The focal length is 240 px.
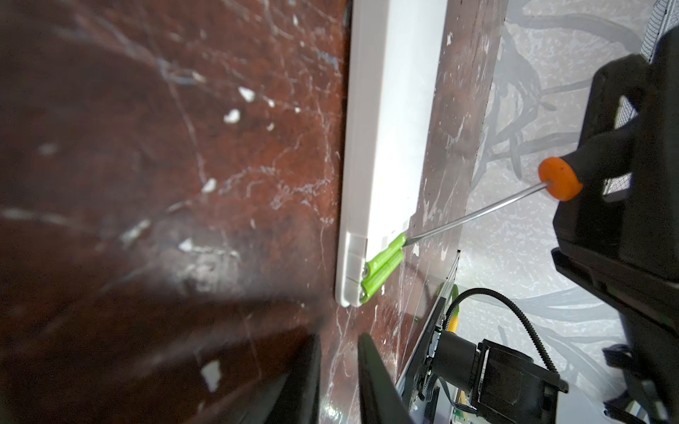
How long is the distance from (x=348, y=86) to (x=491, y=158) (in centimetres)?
59.1

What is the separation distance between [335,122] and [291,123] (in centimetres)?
2.0

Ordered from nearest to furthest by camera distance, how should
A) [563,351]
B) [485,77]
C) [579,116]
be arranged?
[485,77] → [579,116] → [563,351]

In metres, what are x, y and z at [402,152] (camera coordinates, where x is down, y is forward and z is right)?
(-0.022, 0.098, 0.026)

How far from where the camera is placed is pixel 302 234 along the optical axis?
77 mm

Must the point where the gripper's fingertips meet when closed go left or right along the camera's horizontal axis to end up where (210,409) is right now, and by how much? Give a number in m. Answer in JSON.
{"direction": "left", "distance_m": 0.032}

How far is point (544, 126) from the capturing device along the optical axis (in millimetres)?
495

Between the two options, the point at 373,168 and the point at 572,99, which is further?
the point at 572,99

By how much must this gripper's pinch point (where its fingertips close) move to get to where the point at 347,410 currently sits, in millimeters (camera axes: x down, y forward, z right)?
(64, 52, 7)

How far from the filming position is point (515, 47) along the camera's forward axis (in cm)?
50.0

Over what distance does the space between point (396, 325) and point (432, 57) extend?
189 millimetres

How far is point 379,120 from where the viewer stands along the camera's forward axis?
7.9 centimetres

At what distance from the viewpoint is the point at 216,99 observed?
48mm

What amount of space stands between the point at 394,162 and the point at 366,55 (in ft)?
0.12

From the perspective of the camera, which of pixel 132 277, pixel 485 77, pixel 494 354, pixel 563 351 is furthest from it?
pixel 563 351

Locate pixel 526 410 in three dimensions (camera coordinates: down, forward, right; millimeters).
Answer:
(214, 273, 217)

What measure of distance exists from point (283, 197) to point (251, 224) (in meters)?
0.01

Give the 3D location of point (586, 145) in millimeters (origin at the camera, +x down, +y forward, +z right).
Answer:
(-30, 115, 121)

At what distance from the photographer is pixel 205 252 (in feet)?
0.17

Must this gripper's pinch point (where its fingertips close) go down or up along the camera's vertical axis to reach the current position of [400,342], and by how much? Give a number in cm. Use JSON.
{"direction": "down", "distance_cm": 7.1}

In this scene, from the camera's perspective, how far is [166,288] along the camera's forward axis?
0.05m

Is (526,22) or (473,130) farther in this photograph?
(526,22)

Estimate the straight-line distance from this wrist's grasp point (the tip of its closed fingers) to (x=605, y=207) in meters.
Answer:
0.15

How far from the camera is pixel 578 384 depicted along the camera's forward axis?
1.769ft

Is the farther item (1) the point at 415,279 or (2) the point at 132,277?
(1) the point at 415,279

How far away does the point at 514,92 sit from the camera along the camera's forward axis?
512 mm

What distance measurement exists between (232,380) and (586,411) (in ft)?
1.29
